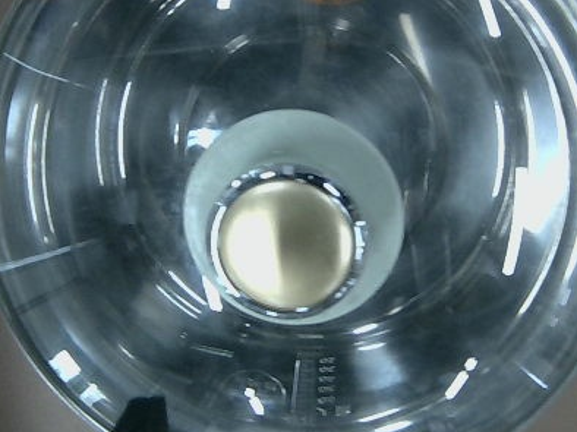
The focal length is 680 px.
[request] What would it take, sideways and vertically, for the arm to point at the pot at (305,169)? [cm]
[reply] 1.6 cm to the left, 5.3 cm up
[request] Distance from the jaw tips to the pot along the approach axis? [cm]
[reply] 3.3 cm
